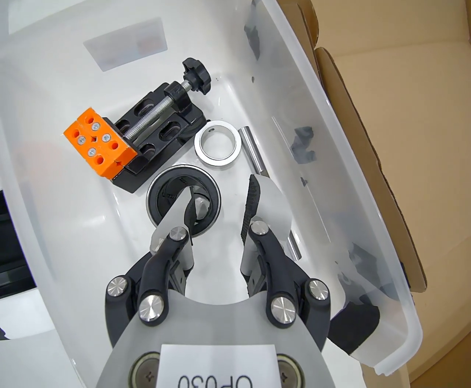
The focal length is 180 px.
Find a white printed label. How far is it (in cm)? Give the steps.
Pixel: (185, 365)
Edge pixels: (159, 366), (277, 366)
Apparent span = 277 - 159 = 118 px
Real span: about 3.3 cm
Depth = focal length * real span / apparent span = 180 * 3.3 / 118 = 5.0 cm
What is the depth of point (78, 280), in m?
0.178
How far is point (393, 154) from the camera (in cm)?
14.9
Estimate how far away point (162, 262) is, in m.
0.074
